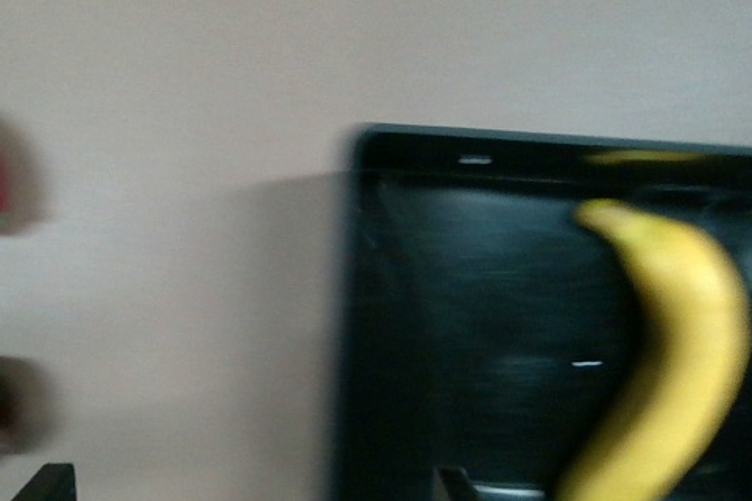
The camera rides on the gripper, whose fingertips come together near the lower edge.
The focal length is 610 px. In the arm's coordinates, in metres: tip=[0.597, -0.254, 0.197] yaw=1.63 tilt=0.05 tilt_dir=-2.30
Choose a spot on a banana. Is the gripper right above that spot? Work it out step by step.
Banana: at (670, 411)
Spot straight below the gripper: (286, 355)
Offset right in the picture ≈ 0.206 m
Offset up in the picture ≈ -0.024 m
Picture right, in the arm's axes = (cos(yaw), sin(yaw)) = (cos(1.63), sin(1.63)) = (-0.059, 0.998)
Picture up, in the arm's axes = (-sin(yaw), cos(yaw)) = (-0.998, -0.059)
Move = offset right × picture right + offset up × picture up = 0.206 × (-0.059, 0.998) + (-0.024) × (-0.998, -0.059) = (0.012, 0.207) m
Goal = tip + move = (0.597, -0.254) + (0.012, 0.207) = (0.609, -0.047) m
Length of the move = √(0.012² + 0.207²) = 0.207 m
Lined up (within 0.02 m)? 0.207 ≥ 0.02, so no
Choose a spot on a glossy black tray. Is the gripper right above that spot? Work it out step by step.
Glossy black tray: at (493, 319)
Spot straight below the gripper: (286, 355)
Offset right in the picture ≈ 0.123 m
Offset up in the picture ≈ 0.021 m
Picture right, in the arm's axes = (cos(yaw), sin(yaw)) = (cos(1.63), sin(1.63)) = (-0.059, 0.998)
Picture up, in the arm's axes = (-sin(yaw), cos(yaw)) = (-0.998, -0.059)
Move = offset right × picture right + offset up × picture up = 0.123 × (-0.059, 0.998) + 0.021 × (-0.998, -0.059) = (-0.028, 0.122) m
Goal = tip + move = (0.597, -0.254) + (-0.028, 0.122) = (0.569, -0.132) m
Length of the move = √((-0.028)² + 0.122²) = 0.125 m
Lined up (within 0.02 m)? 0.125 ≥ 0.02, so no
